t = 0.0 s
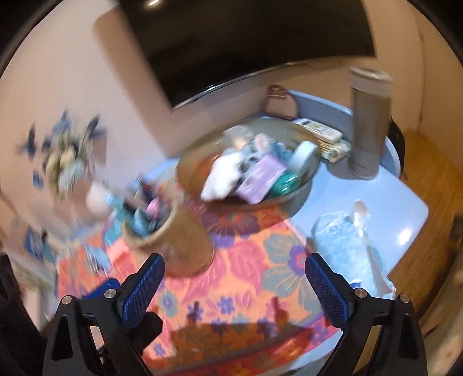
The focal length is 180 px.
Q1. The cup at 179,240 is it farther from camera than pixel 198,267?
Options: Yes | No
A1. No

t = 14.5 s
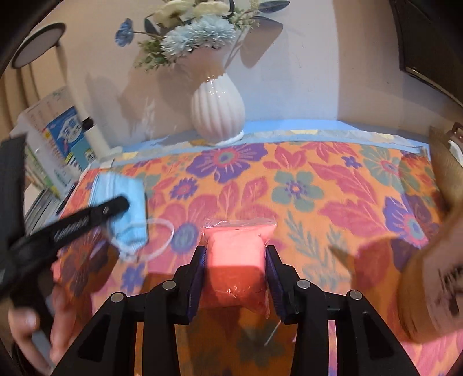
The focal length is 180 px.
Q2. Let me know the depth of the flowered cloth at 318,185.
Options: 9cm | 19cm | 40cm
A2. 19cm

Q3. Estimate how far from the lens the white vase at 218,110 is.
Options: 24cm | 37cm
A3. 24cm

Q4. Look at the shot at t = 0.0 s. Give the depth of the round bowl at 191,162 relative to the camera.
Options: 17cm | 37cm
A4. 37cm

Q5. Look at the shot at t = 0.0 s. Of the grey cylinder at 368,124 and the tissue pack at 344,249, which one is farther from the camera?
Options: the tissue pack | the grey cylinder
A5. the grey cylinder

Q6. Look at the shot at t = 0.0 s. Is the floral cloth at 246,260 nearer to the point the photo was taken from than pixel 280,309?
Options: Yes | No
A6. No

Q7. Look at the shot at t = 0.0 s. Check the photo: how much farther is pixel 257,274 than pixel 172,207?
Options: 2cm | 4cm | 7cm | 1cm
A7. 4cm

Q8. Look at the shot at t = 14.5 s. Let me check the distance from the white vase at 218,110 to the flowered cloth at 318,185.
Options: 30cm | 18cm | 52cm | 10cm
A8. 18cm

